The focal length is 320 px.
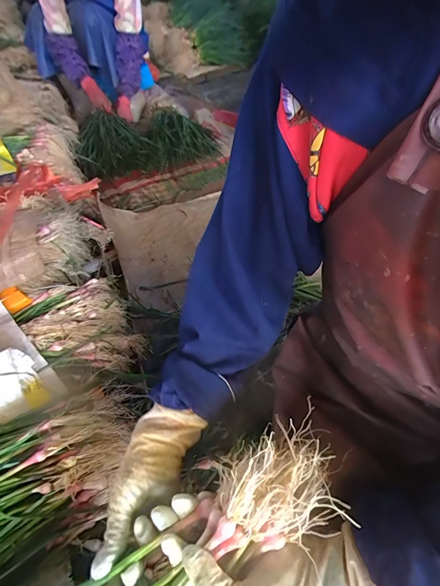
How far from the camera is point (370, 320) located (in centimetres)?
26.7

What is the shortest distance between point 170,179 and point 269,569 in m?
1.418

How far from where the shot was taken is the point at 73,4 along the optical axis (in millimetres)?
1762

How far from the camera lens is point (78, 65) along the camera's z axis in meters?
1.640

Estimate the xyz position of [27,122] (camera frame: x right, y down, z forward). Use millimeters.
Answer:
(-579, -514, 968)

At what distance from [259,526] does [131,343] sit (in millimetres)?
446

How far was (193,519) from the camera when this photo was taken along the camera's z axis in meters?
0.296

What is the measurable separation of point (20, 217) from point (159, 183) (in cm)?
86.7

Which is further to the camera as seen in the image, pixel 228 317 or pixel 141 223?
pixel 141 223

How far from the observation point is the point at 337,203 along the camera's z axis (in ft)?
0.803

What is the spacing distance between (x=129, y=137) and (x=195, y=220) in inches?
24.13

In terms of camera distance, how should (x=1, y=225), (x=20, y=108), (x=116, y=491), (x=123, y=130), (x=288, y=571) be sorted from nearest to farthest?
(x=288, y=571), (x=116, y=491), (x=1, y=225), (x=20, y=108), (x=123, y=130)

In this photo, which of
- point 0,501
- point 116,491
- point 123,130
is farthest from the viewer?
point 123,130

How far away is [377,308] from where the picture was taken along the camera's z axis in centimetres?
24.2

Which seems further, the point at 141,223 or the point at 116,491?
the point at 141,223

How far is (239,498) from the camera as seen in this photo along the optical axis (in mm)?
272

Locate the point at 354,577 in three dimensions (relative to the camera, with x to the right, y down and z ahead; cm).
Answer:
(10.2, 21.5, 24.3)

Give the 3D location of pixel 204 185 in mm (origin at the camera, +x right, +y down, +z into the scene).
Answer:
(-68, -461, 1385)

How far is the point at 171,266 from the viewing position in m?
1.054

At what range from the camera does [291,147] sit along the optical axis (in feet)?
0.731

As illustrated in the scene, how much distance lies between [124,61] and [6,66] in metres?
0.567

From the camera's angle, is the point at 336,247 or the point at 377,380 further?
the point at 377,380

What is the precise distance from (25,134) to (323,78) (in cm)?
106.9
